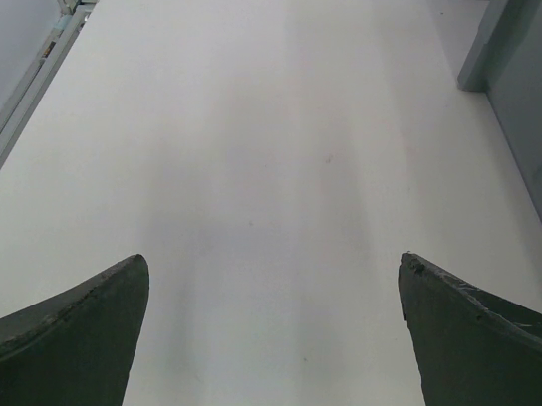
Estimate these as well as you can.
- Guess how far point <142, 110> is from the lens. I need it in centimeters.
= 34.8
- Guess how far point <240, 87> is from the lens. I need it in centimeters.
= 36.8
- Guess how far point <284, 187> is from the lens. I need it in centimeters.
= 30.4
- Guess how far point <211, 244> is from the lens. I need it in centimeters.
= 27.5
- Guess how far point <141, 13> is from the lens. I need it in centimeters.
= 43.2
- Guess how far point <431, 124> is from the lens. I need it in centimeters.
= 34.5
